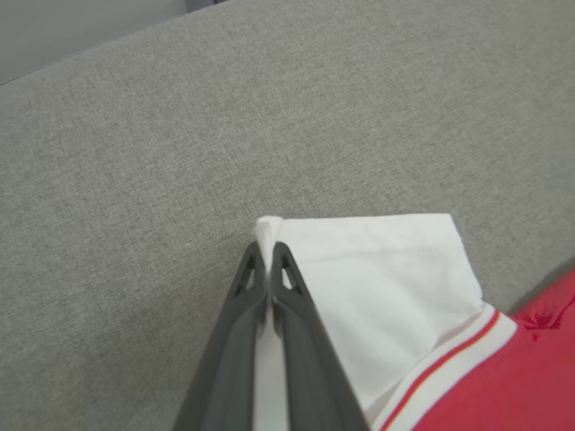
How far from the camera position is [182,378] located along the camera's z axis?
0.115m

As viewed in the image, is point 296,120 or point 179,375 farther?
point 296,120

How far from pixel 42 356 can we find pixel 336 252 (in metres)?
0.131

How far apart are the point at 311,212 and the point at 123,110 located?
0.349 feet

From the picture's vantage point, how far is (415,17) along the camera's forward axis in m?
0.198

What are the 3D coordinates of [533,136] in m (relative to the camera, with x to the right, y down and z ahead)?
(0.154, -0.050, 0.186)

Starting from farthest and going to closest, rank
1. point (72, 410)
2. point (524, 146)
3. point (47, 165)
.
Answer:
point (524, 146)
point (47, 165)
point (72, 410)

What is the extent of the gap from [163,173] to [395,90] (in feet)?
0.452

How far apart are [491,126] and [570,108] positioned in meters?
0.077

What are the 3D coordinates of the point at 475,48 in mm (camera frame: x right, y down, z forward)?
(124, -111, 198)

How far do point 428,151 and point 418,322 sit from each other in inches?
3.62

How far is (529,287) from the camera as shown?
158 millimetres

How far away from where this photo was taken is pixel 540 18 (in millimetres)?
227

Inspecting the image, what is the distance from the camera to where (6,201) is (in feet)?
0.399

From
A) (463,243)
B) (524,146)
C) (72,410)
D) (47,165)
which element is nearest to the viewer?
(72,410)

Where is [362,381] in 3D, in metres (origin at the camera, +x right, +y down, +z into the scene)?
(0.033, 0.074, 0.128)

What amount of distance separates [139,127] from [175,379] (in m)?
0.117

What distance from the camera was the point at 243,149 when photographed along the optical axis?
0.482 ft

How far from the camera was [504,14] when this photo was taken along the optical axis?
8.59 inches

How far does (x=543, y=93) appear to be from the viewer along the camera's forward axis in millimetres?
200

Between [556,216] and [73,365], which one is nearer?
[73,365]

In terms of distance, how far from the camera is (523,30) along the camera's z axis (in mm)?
216

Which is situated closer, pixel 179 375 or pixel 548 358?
pixel 179 375
